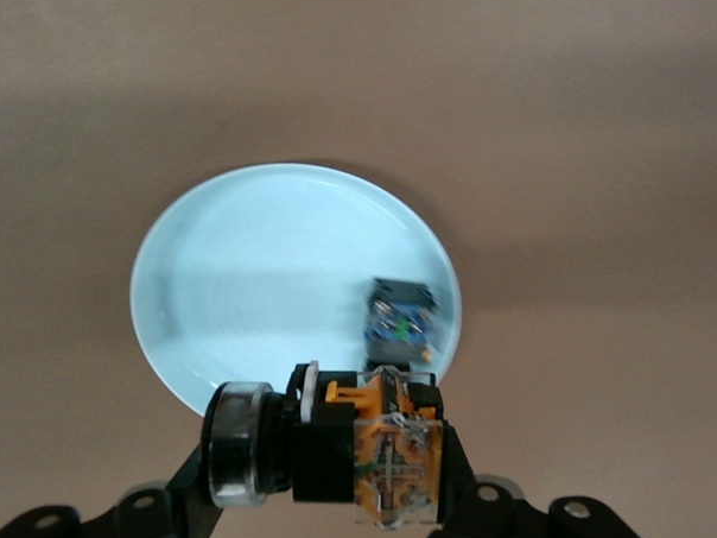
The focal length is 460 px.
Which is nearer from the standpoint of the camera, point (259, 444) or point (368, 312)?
point (259, 444)

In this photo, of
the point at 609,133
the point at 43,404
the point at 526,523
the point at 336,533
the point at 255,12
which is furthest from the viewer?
the point at 336,533

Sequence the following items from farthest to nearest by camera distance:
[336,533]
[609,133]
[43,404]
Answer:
[336,533] → [43,404] → [609,133]

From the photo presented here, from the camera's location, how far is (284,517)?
35.9 cm

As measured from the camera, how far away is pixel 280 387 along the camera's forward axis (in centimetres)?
30.0

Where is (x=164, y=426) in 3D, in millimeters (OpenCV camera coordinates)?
(-134, 109, 317)

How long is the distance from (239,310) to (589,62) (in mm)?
228

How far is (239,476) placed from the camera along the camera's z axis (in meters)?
0.116

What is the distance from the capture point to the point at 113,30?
21.3 centimetres

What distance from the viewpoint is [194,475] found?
12.4 centimetres

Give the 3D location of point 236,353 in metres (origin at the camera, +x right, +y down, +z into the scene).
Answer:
(-0.076, 0.053, 0.287)

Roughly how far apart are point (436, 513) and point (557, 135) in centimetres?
19.6

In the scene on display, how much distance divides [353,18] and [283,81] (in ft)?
0.143

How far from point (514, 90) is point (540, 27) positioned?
29mm

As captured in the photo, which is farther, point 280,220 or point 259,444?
point 280,220

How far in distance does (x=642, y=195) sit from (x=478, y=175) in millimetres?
93

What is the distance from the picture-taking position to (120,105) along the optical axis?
227 millimetres

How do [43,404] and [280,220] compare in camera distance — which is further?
[43,404]

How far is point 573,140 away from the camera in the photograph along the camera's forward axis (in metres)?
0.238

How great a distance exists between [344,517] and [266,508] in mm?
62

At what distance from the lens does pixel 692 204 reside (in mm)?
254

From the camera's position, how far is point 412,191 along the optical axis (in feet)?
0.815

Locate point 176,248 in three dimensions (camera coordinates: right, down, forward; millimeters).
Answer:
(-101, -11, 255)
